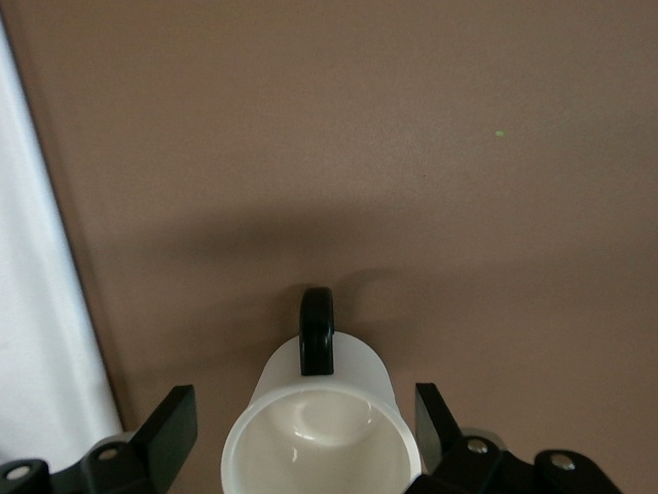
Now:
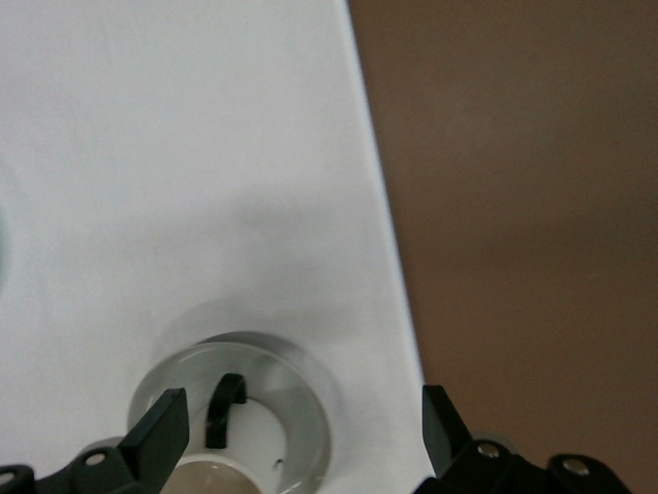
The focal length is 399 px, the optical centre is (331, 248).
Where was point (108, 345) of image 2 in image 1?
out of view
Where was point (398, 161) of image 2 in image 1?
[84, 226]
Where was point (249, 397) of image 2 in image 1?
out of view
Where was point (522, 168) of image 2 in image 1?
[230, 239]
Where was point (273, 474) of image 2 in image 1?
out of view
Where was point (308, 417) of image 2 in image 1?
out of view
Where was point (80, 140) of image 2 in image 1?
out of view
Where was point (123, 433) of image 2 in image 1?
on the gripper
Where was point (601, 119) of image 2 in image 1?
[319, 185]
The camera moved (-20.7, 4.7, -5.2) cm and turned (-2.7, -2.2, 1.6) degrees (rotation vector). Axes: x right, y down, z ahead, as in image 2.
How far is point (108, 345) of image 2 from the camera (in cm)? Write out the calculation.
Match in image 1: out of view, so can't triangulate
Depth by eye ≈ 36.1 cm
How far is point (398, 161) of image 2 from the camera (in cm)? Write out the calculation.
Match in image 1: (84, 226)
Lens distortion: small
Without the rotation = (84, 226) rotated by (2.7, 2.2, -1.6) degrees = (103, 214)
Shift in x = 103 - 398 = -295 px
Pixels from centre = 103 - 331 = -228 px
Depth = (focal length · move right - pixels from centre · move ahead) / shift = (399 · (-20.7) - (-228) · (-5.2)) / (-295) = (-8259.3 - 1185.6) / (-295) = -9444.9 / (-295) = 32.0 cm
